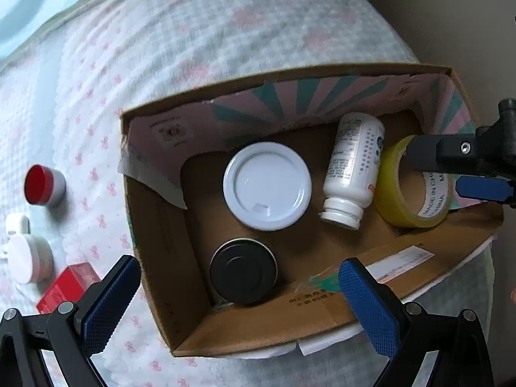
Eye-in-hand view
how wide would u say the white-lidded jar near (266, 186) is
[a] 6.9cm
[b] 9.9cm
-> a
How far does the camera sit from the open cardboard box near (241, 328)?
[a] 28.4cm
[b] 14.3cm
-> b
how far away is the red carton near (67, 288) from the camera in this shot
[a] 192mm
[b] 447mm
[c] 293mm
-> a
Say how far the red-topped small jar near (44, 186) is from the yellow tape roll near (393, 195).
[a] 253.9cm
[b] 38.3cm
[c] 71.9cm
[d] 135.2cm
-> b
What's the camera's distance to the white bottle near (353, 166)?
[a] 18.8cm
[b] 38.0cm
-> a
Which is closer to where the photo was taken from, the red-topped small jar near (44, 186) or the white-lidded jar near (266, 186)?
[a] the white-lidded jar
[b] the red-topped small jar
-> a
